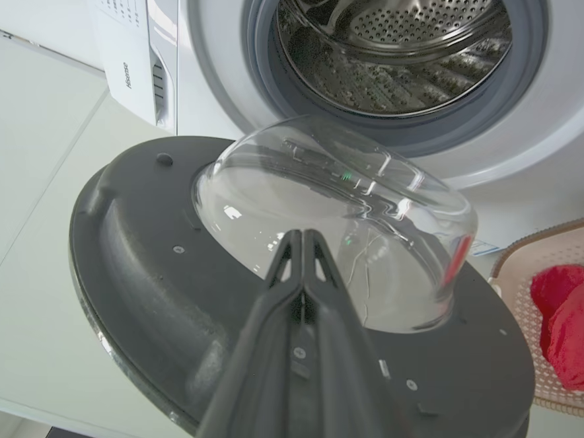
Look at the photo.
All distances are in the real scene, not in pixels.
Pixel (197, 158) and pixel (298, 82) are 0.261 m apart.
The nearer to the camera, of pixel (208, 351) and pixel (423, 62), is pixel (208, 351).
Looking through the camera, pixel (197, 158) is about 0.325 m away.
In camera coordinates, pixel (495, 209) has a depth of 0.551 m.
Pixel (495, 209) and pixel (458, 71) are 0.300 m apart.
From the look of it, pixel (48, 59) is 1.238 m from the camera.
